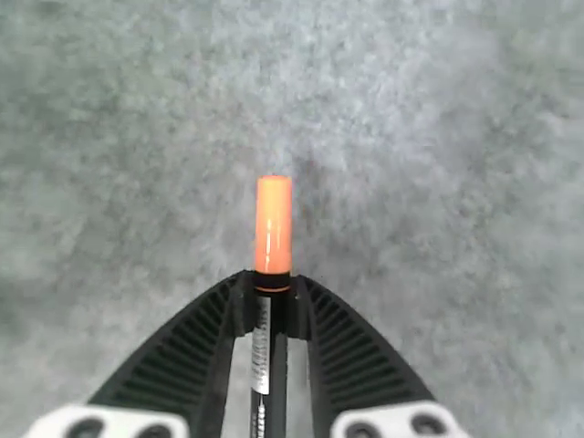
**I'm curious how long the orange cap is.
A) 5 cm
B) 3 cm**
B

